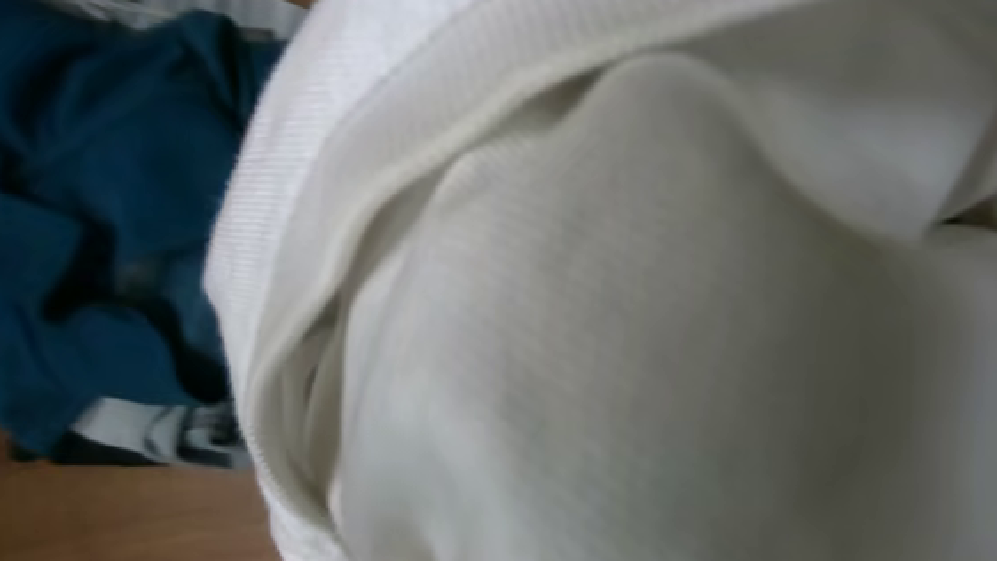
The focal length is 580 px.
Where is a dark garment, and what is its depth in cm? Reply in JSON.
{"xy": [116, 105], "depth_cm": 28.3}
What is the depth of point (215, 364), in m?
0.308
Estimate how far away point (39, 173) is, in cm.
29.4
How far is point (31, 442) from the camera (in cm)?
34.1
